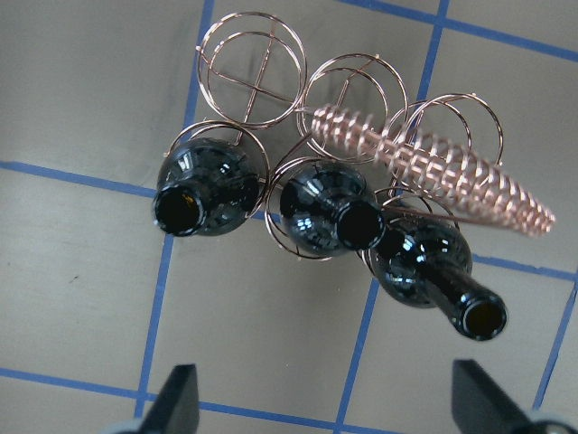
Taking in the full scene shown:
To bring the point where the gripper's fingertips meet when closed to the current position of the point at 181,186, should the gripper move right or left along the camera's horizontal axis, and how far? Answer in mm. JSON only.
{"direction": "left", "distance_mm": 65}

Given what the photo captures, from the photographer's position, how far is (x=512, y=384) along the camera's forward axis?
511 millimetres

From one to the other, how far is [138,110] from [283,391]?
357 mm

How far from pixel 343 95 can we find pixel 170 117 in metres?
0.184

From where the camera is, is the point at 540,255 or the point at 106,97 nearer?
the point at 106,97

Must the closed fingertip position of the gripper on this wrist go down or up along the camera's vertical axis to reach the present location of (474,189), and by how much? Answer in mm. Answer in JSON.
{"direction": "up", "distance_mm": 68}

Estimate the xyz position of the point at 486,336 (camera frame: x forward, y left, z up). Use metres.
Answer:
(0.224, -0.103, -0.066)

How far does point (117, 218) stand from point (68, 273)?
8.5 centimetres

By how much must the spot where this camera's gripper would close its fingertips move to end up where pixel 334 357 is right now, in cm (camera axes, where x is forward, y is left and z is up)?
(33.3, -3.7, -10.9)

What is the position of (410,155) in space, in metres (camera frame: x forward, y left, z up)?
(0.139, -0.039, 0.019)

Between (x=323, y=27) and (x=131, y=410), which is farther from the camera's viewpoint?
(x=131, y=410)

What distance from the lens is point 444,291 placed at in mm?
247

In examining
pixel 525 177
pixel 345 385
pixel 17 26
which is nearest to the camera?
pixel 17 26

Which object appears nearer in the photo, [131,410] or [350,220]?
[350,220]

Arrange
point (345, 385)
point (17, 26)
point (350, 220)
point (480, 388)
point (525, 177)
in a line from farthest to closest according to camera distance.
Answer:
point (345, 385)
point (525, 177)
point (17, 26)
point (350, 220)
point (480, 388)

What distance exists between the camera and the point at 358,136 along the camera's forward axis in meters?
0.139

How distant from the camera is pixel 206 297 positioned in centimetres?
47.3

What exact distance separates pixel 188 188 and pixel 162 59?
11.20 inches

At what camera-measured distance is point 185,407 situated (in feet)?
0.420

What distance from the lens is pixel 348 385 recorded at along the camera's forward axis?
50.0 centimetres

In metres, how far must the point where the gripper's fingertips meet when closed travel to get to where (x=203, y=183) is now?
0.119

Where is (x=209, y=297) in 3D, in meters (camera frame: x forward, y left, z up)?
(0.473, 0.096, -0.095)

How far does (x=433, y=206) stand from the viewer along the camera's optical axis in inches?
18.07

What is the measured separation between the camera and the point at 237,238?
46.3 centimetres

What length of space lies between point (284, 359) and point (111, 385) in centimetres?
20.3

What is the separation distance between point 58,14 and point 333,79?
28.6cm

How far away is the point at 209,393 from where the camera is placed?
19.40 inches
